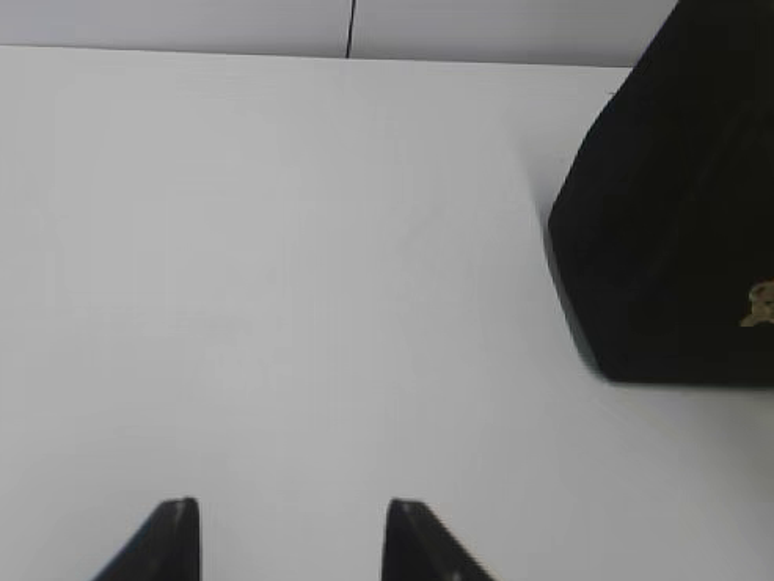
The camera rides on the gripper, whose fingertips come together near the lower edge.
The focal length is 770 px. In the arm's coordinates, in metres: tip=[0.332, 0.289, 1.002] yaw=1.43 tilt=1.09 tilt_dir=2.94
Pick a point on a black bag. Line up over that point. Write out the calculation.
Black bag: pixel (664, 212)
Going straight down, the gripper lands: below the picture
Error right in the picture ≈ 0.188 m
Error up in the picture ≈ 0.239 m
Picture right, in the arm's axes = (cos(yaw), sin(yaw)) = (cos(1.43), sin(1.43)) = (0.140, 0.990)
Picture up, in the arm's axes = (-sin(yaw), cos(yaw)) = (-0.990, 0.140)
Move = error right * picture right + error up * picture up = 0.188 * (0.140, 0.990) + 0.239 * (-0.990, 0.140) = (-0.210, 0.220) m
Goal = tip + move = (0.332, 0.289) + (-0.210, 0.220) = (0.122, 0.509) m
Length of the move = sqrt((-0.210)^2 + 0.220^2) = 0.304 m
Lined up already (within 0.02 m)? 0.304 >= 0.02, so no
